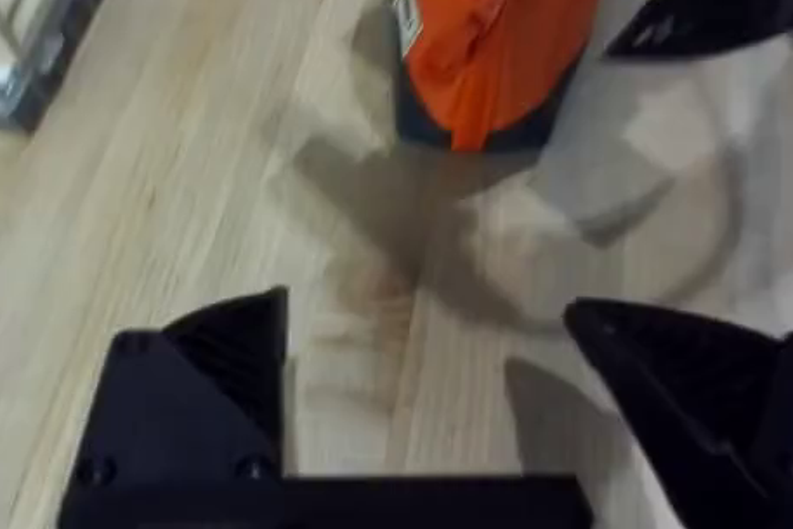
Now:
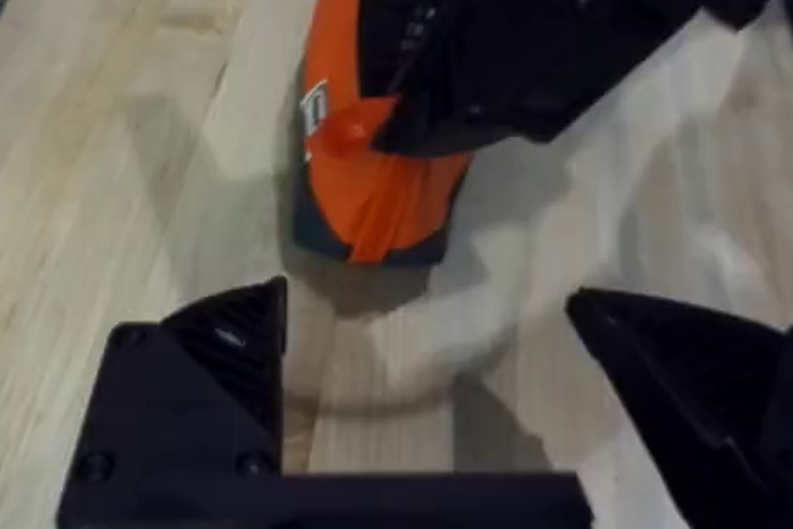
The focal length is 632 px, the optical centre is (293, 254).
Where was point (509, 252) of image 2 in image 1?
[627, 129]
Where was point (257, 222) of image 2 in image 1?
[366, 112]
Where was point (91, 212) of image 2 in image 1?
[215, 111]
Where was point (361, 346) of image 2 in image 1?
[465, 222]
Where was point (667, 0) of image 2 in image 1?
moved
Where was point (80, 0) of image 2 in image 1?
out of view
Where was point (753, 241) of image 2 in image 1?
out of view
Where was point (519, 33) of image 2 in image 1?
out of view
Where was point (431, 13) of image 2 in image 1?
out of view
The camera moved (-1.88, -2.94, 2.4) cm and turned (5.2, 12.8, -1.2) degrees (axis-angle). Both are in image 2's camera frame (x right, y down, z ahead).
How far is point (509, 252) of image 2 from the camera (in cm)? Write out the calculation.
In image 1: (627, 129)
Lens distortion: small
Without the rotation = (627, 129) rotated by (-5.2, -12.8, 1.2) degrees = (462, 201)
Parallax in y = 201 − 252 = -51 px
Pixels from centre = 201 − 254 = -53 px
Depth = (focal length × move down − pixels from centre × move ahead) ÷ parallax = (632 × (-2.94) − (-53) × 2.4) ÷ (-51) = (-1858.08 − (-127.2)) ÷ (-51) = -1730.88 ÷ (-51) = 33.9 cm
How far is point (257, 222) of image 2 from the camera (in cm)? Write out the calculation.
In image 1: (366, 112)
Lens distortion: small
Without the rotation = (366, 112) rotated by (-5.2, -12.8, 1.2) degrees = (226, 172)
Parallax in y = 172 − 222 = -50 px
Pixels from centre = 172 − 254 = -82 px
Depth = (focal length × move down − pixels from centre × move ahead) ÷ parallax = (632 × (-2.94) − (-82) × 2.4) ÷ (-50) = (-1858.08 − (-196.8)) ÷ (-50) = -1661.28 ÷ (-50) = 33.2 cm
